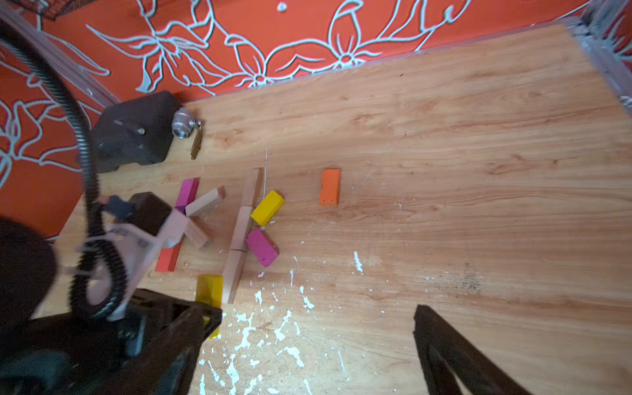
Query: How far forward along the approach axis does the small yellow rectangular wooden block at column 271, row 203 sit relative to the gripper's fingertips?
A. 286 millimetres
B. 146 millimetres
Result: A. 286 millimetres
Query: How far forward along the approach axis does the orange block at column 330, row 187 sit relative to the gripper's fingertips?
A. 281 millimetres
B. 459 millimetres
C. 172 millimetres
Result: A. 281 millimetres
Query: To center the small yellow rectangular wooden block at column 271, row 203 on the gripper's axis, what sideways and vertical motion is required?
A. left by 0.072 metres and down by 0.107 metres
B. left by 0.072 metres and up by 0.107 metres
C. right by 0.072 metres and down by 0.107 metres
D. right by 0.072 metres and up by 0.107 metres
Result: A. left by 0.072 metres and down by 0.107 metres
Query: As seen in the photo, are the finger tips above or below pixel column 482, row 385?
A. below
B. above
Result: B. above
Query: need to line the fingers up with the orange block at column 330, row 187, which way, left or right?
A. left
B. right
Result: B. right
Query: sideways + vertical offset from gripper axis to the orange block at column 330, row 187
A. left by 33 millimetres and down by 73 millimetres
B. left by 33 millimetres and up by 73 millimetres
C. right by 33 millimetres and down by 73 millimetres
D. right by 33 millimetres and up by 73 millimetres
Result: C. right by 33 millimetres and down by 73 millimetres
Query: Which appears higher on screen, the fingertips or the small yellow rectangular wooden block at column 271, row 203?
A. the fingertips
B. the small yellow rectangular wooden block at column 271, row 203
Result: B. the small yellow rectangular wooden block at column 271, row 203
